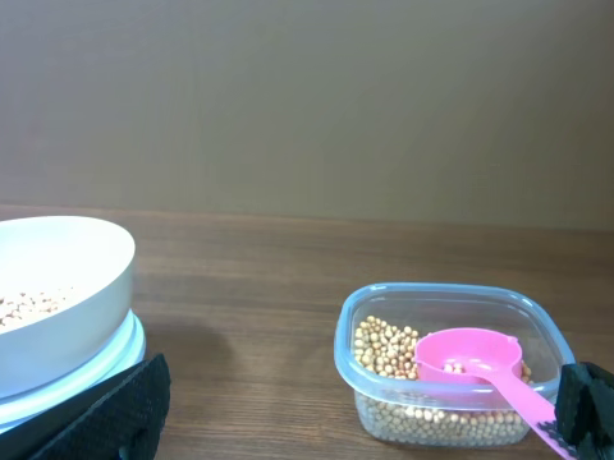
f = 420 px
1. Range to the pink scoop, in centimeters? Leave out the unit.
30.8
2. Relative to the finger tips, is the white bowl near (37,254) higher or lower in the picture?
higher
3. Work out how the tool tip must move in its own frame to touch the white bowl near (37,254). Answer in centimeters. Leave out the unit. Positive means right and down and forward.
-28.5, 9.4, 23.5
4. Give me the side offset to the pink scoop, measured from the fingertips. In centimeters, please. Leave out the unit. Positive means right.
7.9
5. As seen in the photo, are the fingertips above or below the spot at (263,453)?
above
